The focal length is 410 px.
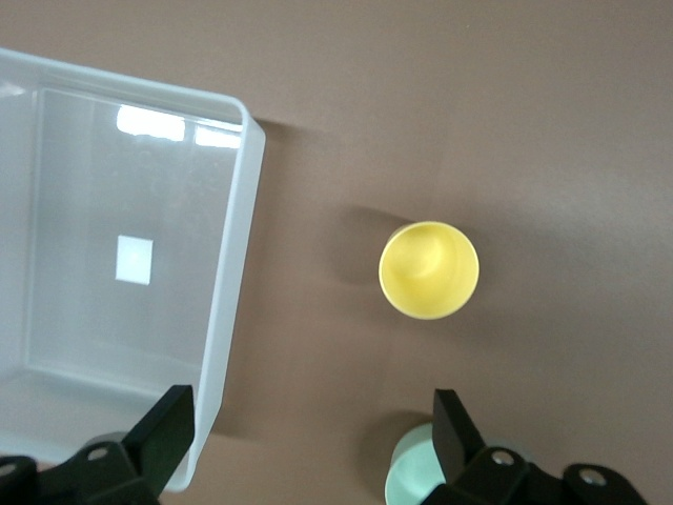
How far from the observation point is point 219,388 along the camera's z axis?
40.4 centimetres

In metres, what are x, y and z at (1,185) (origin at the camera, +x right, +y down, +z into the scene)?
(-0.311, -0.065, 0.371)

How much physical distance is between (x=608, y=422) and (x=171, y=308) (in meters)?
0.468

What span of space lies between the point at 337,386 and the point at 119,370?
0.234m

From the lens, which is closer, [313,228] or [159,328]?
[313,228]

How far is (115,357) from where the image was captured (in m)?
0.431

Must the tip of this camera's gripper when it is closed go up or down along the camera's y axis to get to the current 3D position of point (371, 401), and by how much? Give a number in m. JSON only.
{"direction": "down", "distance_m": 0.090}

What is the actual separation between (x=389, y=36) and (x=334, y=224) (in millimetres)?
175

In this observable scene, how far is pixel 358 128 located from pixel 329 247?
115 millimetres

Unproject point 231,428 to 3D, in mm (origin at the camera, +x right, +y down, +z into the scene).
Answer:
(-118, 187, 443)

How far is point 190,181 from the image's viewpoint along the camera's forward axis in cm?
39.0

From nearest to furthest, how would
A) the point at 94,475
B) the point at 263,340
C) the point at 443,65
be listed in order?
1. the point at 94,475
2. the point at 443,65
3. the point at 263,340

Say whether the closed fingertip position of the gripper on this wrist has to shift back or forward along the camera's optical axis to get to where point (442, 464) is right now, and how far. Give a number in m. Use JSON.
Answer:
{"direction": "back", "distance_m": 0.028}

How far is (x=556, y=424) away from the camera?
16.71 inches

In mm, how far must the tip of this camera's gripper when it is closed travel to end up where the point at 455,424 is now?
63

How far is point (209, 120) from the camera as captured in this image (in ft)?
1.235

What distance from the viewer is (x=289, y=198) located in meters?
0.391

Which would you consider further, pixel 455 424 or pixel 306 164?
pixel 306 164

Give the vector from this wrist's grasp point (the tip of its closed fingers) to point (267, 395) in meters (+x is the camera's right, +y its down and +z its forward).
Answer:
(-0.067, 0.085, 0.269)

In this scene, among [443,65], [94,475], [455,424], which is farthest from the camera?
[443,65]

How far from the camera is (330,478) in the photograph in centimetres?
45.0

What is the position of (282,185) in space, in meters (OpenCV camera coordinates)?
(-0.055, -0.068, 0.389)

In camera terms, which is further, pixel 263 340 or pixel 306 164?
pixel 263 340

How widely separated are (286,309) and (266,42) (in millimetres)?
252

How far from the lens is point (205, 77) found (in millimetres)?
373

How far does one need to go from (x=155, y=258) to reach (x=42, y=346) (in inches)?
6.50

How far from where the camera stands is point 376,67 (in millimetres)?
365
